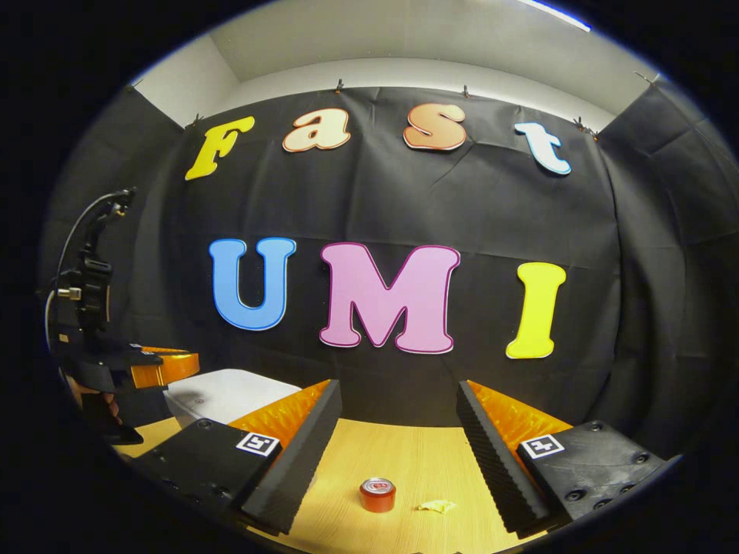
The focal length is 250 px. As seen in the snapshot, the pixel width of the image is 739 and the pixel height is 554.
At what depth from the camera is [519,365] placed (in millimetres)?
553

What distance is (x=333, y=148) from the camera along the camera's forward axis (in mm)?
660

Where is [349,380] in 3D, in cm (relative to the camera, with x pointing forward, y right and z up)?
(63.8, -6.3, -33.2)

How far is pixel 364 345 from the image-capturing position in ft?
2.02

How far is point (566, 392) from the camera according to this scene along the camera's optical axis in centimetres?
52.1

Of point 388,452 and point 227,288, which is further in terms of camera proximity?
point 227,288

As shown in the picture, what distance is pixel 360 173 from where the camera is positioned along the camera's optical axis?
63.4 centimetres

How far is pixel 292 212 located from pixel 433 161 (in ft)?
1.42

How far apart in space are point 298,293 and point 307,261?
0.10 meters

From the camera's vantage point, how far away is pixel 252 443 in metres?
0.06

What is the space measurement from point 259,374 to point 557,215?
1.11 meters

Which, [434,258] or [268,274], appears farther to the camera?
[268,274]

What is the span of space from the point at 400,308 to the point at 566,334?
51.3cm

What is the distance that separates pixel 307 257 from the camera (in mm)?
633

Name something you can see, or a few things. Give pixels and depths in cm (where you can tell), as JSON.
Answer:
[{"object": "bench", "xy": [420, 454], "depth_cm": 48.7}, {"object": "crumpled paper", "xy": [436, 506]}, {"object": "red pop can", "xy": [377, 495]}]

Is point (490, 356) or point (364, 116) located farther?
point (364, 116)

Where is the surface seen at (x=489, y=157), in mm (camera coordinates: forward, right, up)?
(601, 354, 422)

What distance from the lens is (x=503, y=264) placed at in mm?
563
